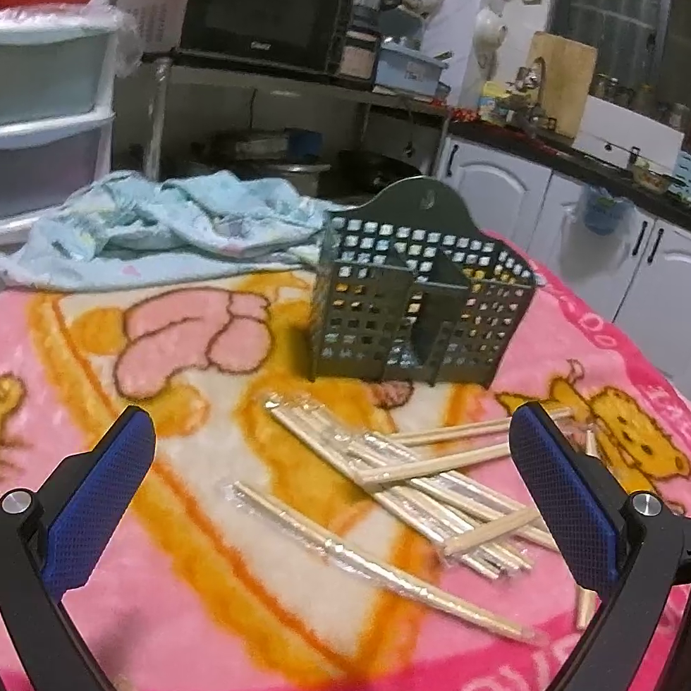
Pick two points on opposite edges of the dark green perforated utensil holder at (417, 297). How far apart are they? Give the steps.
Physical size ≈ 17.6 cm
Edges: (420, 381), (429, 178)
Size in pixels = √((429 − 420)² + (381 − 178)²) = 203 px
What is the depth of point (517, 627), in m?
0.172
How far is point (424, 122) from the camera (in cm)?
153.6
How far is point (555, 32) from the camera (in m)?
1.616
